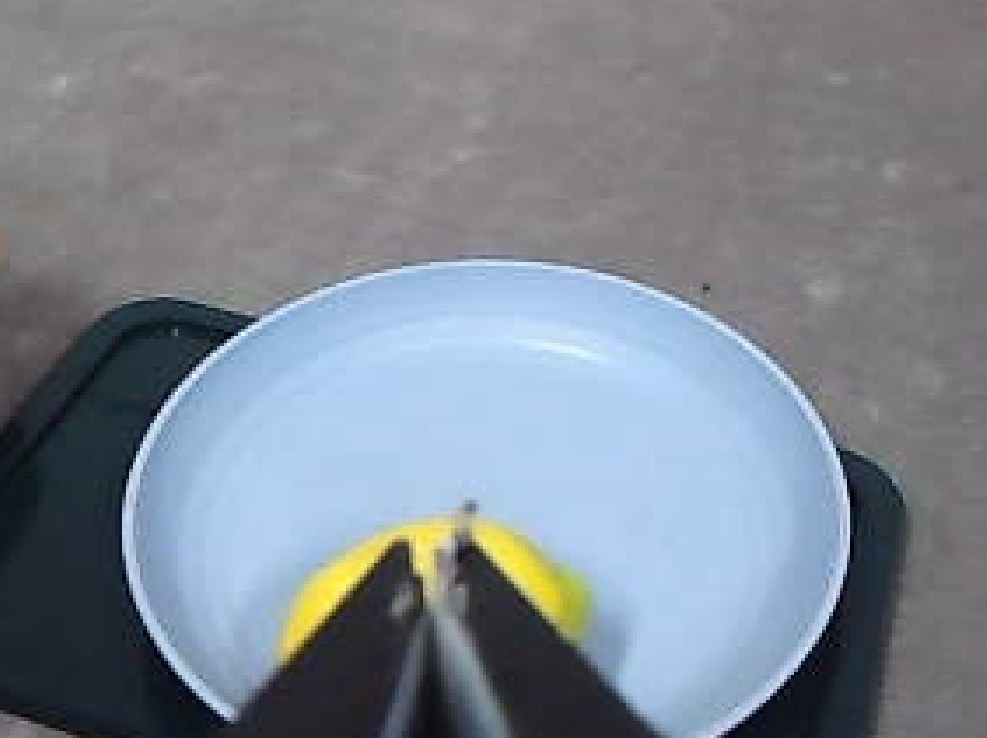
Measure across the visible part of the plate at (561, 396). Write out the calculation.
Physical size ≈ 19.5 cm
Edge pixels: (133, 471), (845, 521)
Size in the image = √((845 − 133)² + (521 − 471)²) = 714 px
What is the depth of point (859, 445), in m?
0.49
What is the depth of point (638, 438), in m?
0.47
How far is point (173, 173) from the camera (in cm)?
61.3
